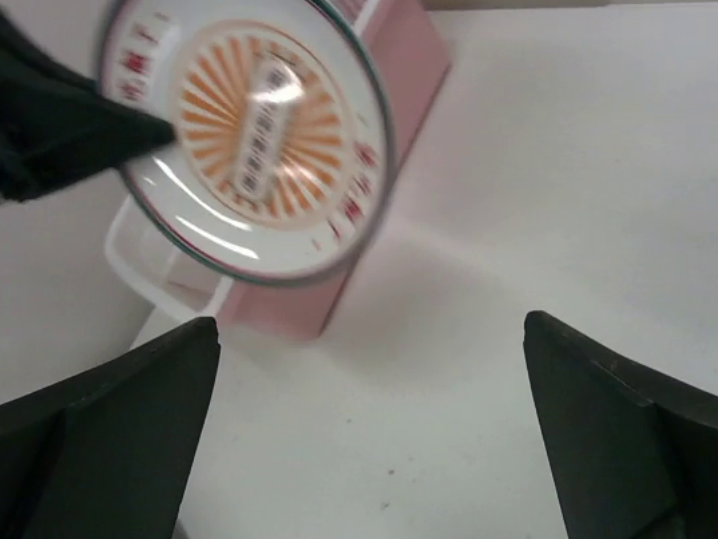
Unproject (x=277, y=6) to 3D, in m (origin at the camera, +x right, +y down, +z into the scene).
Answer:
(-0.041, -0.133, 0.264)

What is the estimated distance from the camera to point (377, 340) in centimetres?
52.4

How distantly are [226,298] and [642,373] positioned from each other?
398mm

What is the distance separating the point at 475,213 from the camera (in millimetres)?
506

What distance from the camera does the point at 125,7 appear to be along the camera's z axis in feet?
0.909

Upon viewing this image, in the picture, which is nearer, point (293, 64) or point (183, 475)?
point (183, 475)

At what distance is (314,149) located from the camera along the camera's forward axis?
0.955 ft

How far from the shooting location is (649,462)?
76 mm

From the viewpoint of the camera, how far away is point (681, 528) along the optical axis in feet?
0.223

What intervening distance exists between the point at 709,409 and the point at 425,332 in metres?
0.416

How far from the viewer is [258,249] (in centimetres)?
32.2

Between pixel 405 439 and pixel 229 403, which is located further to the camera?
pixel 229 403

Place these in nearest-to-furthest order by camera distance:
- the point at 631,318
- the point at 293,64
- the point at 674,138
the point at 293,64
the point at 631,318
the point at 674,138

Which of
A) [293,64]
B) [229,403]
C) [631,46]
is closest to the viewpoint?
[293,64]

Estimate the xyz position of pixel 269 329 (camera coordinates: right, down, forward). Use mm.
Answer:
(-86, 58, 520)

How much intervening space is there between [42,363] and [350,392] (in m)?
0.564

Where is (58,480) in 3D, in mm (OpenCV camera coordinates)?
(-44, 31, 80)

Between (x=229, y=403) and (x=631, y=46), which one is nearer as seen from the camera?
(x=631, y=46)

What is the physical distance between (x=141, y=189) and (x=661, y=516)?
1.062 ft

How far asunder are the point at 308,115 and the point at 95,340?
0.724 metres

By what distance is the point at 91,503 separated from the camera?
89 mm

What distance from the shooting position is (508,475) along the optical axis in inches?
15.31

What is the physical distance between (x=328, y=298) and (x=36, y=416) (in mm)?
482
